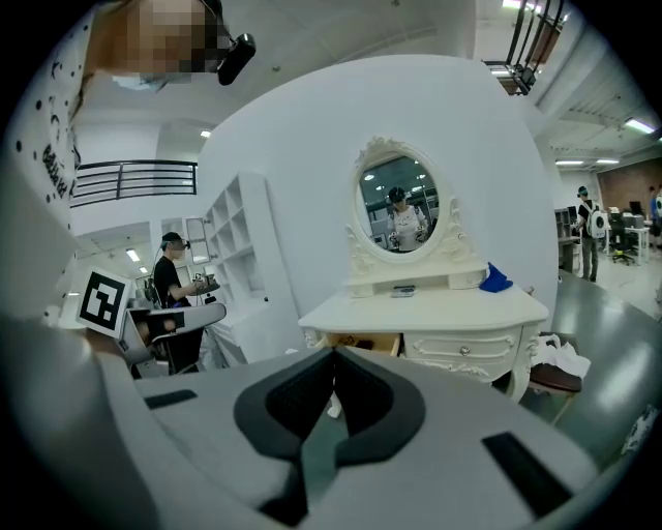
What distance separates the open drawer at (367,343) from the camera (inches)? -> approximately 24.6 inches
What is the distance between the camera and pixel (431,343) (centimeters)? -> approximately 44.4 centimeters
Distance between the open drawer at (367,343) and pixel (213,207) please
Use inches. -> approximately 76.3 inches
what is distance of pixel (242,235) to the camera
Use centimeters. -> approximately 127.8 centimeters
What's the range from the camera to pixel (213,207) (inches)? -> approximately 55.9 inches
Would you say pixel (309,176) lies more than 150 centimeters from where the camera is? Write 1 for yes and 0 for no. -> 0
